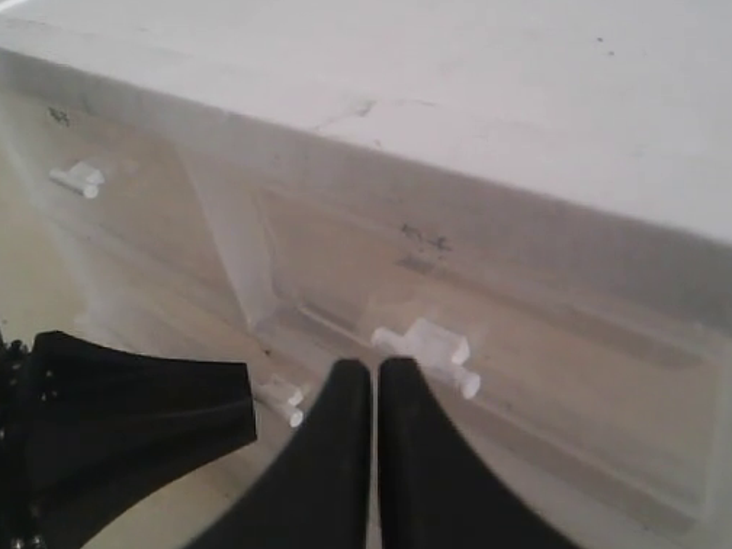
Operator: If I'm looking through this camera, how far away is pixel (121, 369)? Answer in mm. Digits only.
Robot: 222
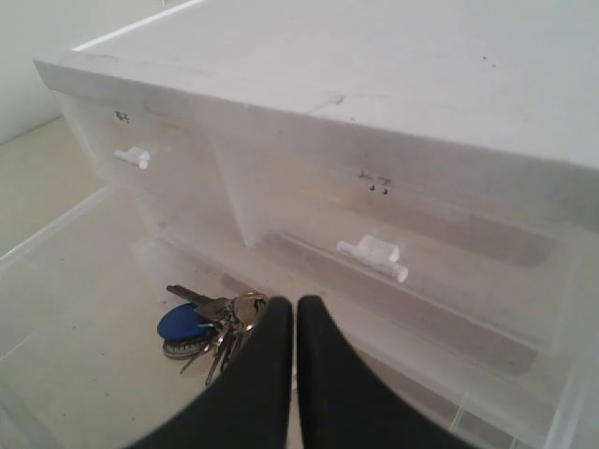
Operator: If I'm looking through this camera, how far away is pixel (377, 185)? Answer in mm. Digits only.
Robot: 161
